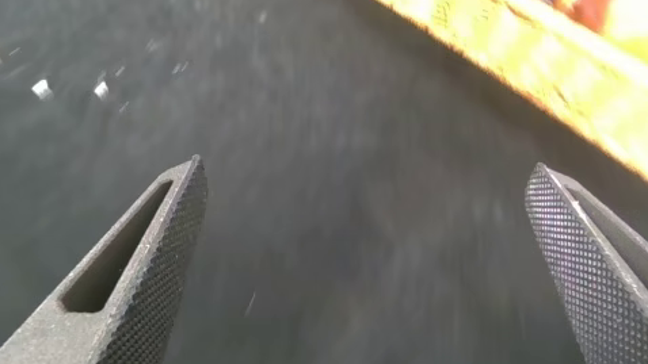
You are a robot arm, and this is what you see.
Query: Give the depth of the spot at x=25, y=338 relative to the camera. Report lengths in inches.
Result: 2.9 inches
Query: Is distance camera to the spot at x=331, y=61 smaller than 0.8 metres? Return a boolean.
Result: true
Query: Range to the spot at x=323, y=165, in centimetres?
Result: 29.4 centimetres
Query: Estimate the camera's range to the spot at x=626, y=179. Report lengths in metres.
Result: 0.275 metres
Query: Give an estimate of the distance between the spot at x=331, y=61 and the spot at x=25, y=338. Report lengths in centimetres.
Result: 28.0 centimetres
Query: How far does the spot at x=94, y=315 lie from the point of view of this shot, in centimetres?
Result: 7.8 centimetres
